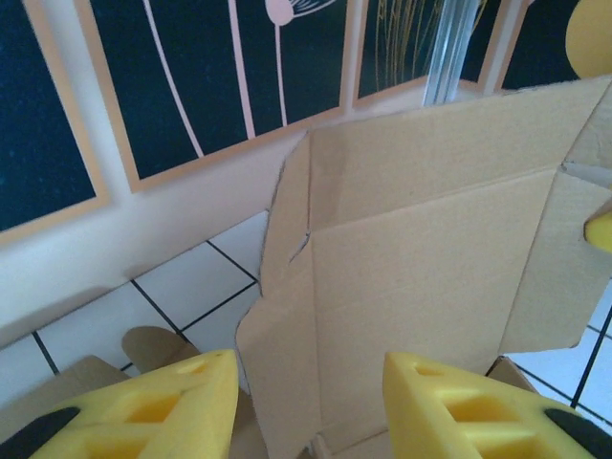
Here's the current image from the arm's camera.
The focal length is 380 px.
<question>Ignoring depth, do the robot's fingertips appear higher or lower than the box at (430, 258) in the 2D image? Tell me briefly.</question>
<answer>The robot's fingertips are lower in the 2D image.</answer>
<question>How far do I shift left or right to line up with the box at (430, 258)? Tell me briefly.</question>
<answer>Best guess: 6 centimeters right.</answer>
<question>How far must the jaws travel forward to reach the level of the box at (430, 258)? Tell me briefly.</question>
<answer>About 10 centimeters.</answer>
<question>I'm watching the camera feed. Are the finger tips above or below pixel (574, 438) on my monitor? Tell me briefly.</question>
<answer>In the camera image, the finger tips are above pixel (574, 438).</answer>
